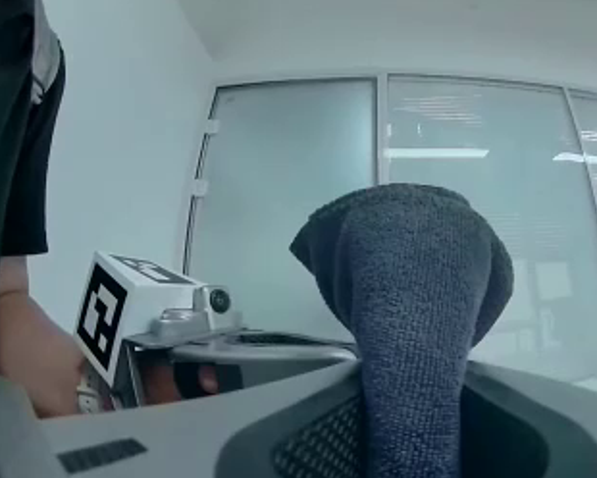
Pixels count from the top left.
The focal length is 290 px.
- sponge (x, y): Not found.
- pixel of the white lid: White lid not visible.
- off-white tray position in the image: Not in the image.
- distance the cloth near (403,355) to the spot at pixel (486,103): 62.4 inches.
